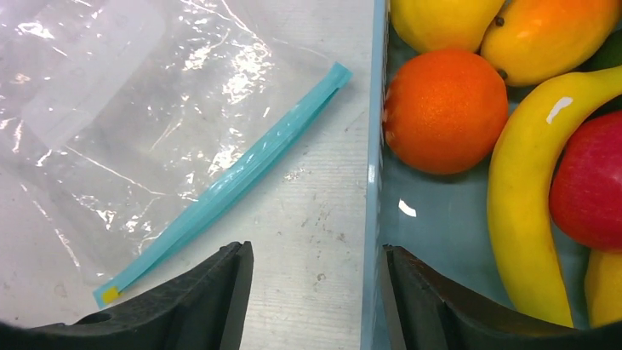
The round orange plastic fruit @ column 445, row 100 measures 7.1 centimeters across.
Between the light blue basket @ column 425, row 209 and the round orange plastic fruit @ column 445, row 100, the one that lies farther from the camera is the light blue basket.
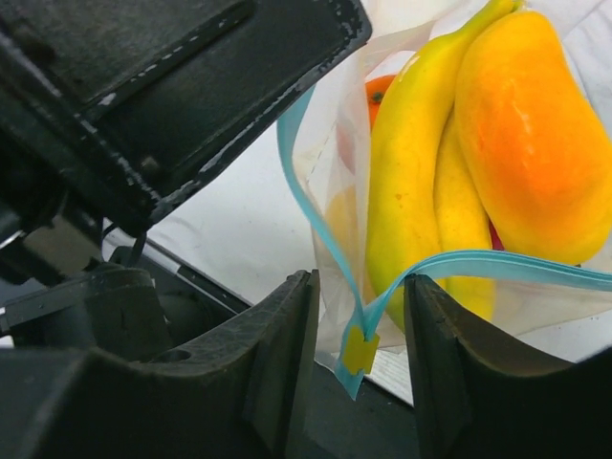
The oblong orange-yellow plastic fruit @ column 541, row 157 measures 5.7 centimeters across.
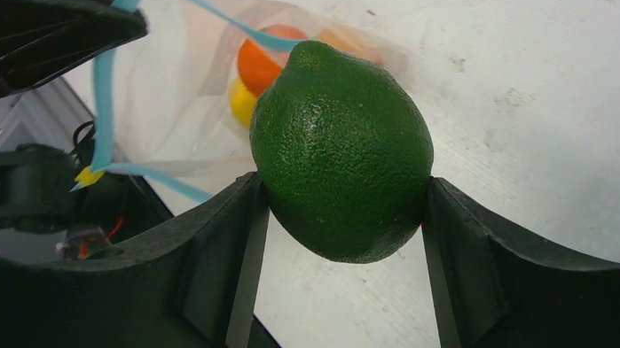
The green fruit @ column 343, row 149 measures 7.1 centimeters across.
